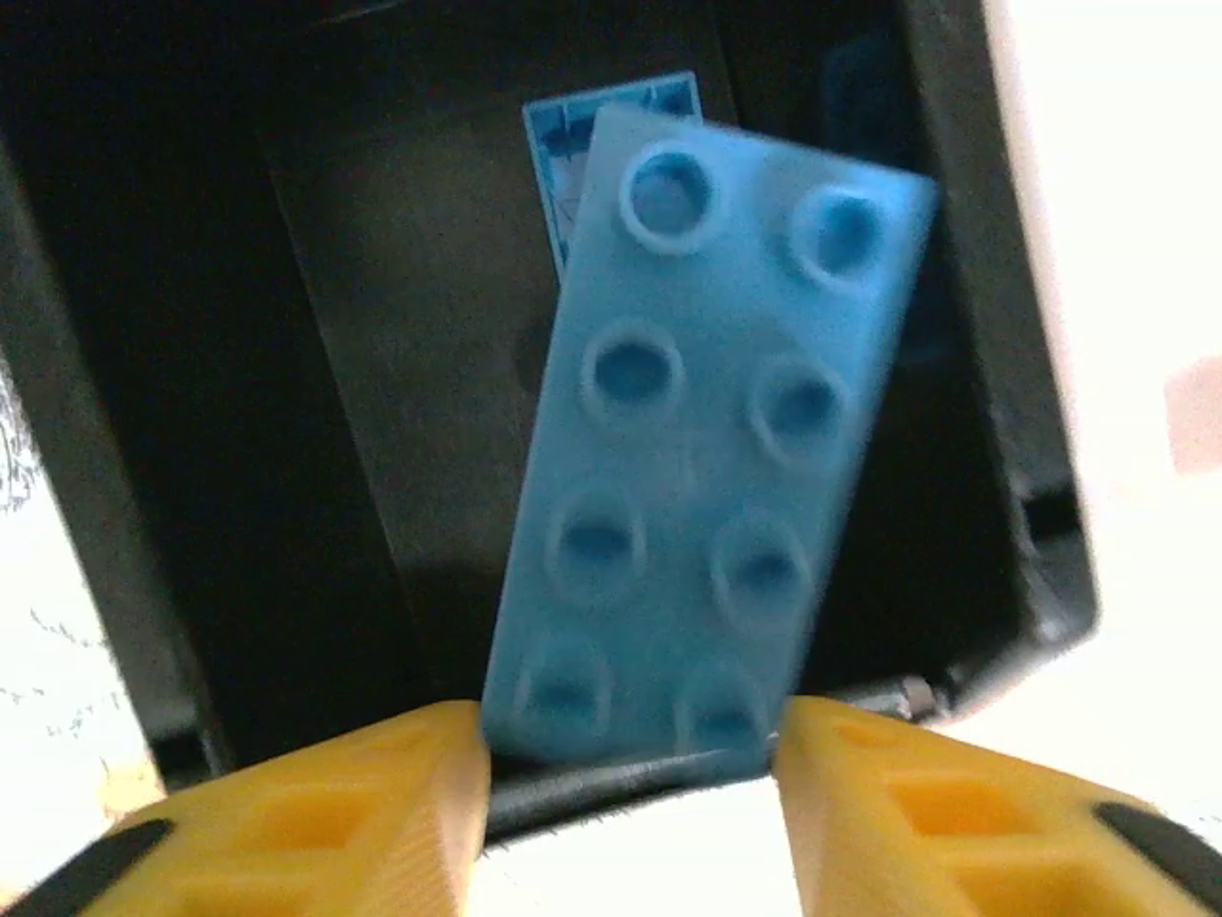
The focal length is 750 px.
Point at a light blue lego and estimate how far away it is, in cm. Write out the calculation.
Position in the image: (739, 276)
Edges: (643, 754), (769, 143)
Span in the image = √((769 - 643)² + (754 - 143)²) = 624 px
Actual span ≈ 6.7 cm
Distance from the camera = focal length · actual span / span in the image = 750 · 6.7 / 624 = 8.1 cm
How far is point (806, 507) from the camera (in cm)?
7.7
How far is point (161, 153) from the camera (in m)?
0.114
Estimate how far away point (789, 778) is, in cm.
8.9
